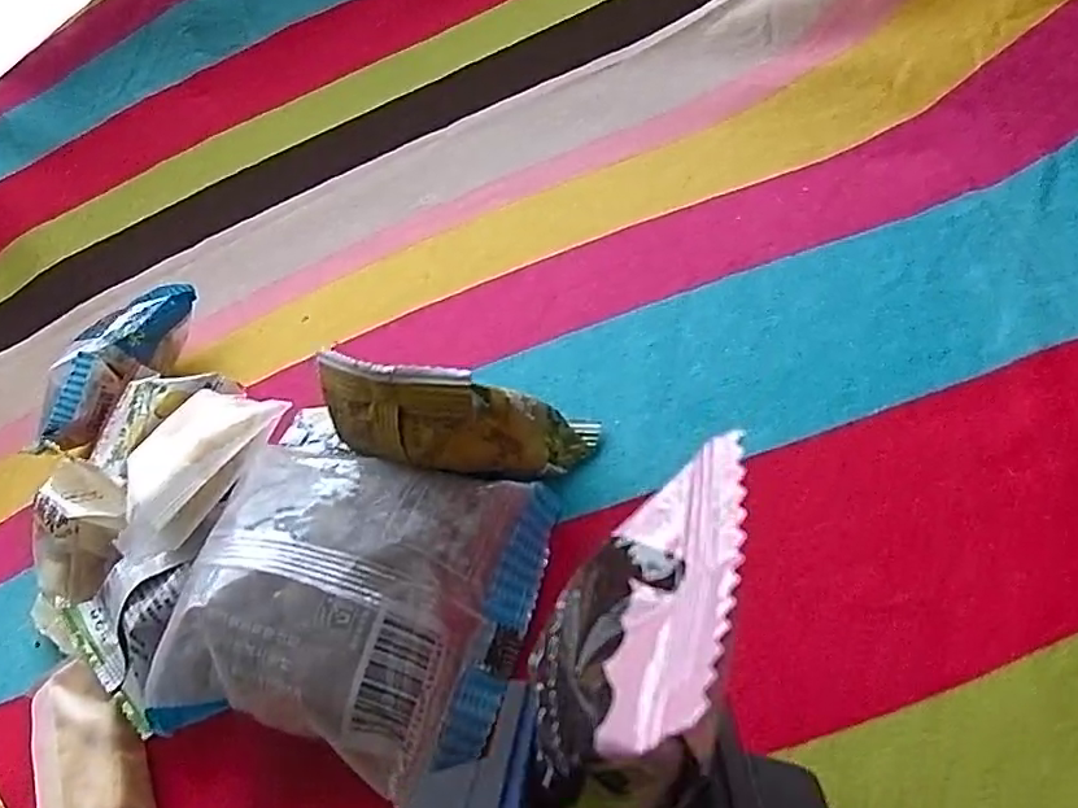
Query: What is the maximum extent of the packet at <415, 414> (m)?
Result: 0.068
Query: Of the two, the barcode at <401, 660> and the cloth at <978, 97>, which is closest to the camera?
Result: barcode
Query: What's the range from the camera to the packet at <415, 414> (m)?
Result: 0.165
